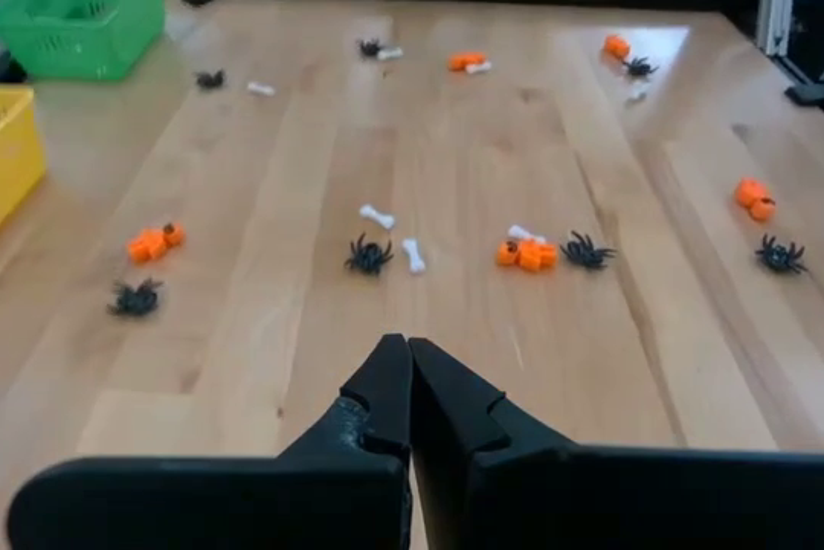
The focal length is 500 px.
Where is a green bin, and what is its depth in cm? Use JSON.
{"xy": [70, 38], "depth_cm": 41.4}
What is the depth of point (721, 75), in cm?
46.2
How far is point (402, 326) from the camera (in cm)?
26.4
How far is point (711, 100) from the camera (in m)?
0.433
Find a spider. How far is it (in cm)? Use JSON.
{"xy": [583, 254], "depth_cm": 30.5}
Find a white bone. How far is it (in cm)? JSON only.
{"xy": [383, 219], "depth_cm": 32.1}
